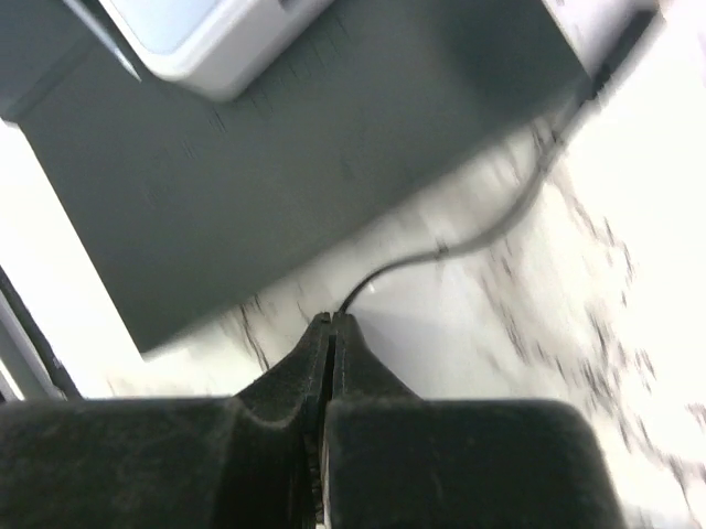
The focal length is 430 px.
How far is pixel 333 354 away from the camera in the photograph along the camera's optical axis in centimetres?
10.6

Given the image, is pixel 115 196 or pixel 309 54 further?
pixel 115 196

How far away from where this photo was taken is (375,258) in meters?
0.14

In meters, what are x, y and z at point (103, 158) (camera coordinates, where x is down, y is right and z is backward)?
(-0.036, -0.083, -0.141)

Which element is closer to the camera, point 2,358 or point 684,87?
point 684,87

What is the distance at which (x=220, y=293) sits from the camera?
0.14 meters

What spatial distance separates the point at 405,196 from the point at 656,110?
7.4 centimetres

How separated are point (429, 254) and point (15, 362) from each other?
19.5 cm

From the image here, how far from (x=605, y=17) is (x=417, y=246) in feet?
0.27

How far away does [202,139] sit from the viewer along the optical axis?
131 mm

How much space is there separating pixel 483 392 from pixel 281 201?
0.09m

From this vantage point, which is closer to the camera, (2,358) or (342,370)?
(342,370)

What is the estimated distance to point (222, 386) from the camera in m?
0.17

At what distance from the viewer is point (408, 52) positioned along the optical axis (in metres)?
0.11

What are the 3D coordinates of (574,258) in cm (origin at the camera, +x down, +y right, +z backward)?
(-0.3, 6.5, -12.8)

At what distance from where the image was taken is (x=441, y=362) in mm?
143

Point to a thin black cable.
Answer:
(485, 236)

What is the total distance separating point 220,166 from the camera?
0.13 meters
